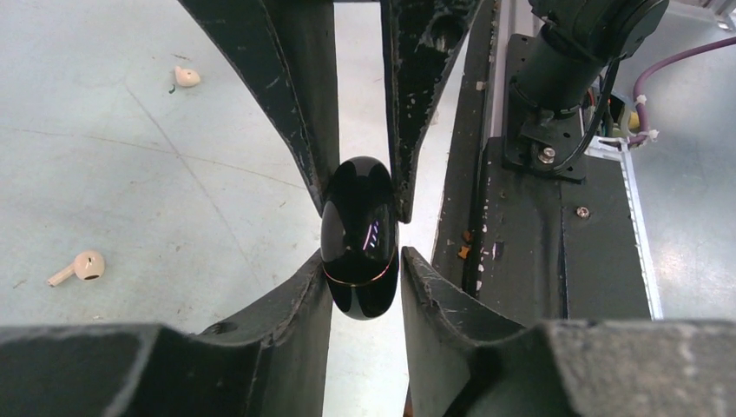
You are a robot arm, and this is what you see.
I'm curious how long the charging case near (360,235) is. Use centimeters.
5.5 cm.
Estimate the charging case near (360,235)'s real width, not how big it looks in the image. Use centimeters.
2.4 cm.
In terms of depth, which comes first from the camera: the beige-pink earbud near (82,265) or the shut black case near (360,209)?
The shut black case.
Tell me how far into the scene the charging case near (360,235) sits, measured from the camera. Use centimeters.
11.2 cm.
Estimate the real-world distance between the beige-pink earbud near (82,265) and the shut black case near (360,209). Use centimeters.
20.5 cm.
